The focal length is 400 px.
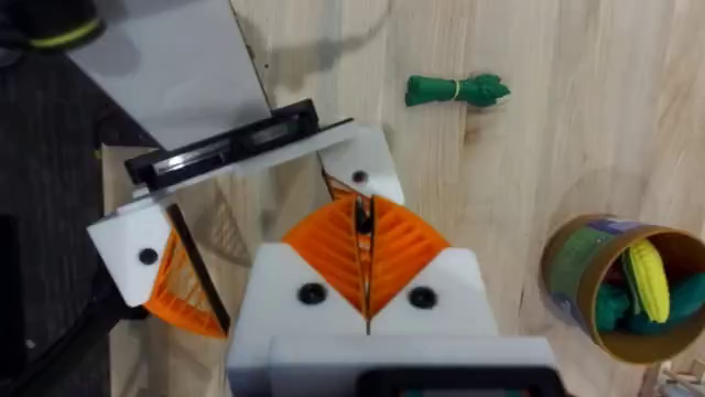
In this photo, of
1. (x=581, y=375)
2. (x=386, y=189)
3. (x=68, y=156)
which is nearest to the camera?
(x=386, y=189)

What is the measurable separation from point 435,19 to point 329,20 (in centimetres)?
10.7

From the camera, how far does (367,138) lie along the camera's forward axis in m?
0.23

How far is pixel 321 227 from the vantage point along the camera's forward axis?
0.17 metres

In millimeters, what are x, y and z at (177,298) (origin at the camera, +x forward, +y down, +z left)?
(249, 65, 111)

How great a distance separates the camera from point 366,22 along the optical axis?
0.40 meters

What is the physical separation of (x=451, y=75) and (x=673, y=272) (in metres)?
0.31

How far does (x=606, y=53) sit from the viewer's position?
1.446 feet

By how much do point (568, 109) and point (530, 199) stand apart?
0.11 m

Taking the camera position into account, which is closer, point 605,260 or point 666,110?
point 605,260

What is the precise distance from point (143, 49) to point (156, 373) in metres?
0.40

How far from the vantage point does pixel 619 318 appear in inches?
16.84

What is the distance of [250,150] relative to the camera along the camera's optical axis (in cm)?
21.3

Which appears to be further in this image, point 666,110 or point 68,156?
point 68,156

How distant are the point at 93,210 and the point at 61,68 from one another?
1.393 feet

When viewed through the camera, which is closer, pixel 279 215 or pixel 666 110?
pixel 279 215

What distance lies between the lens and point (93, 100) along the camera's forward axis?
3.927 feet

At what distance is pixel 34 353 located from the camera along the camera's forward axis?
1.29 m

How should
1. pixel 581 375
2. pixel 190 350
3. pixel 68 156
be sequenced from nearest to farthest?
pixel 190 350
pixel 581 375
pixel 68 156

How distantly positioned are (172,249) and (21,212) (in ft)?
4.42

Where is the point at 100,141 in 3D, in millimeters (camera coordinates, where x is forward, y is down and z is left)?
(376, -48, 239)

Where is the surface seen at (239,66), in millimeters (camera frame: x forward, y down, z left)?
(167, -52, 49)

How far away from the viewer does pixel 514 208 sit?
0.45m
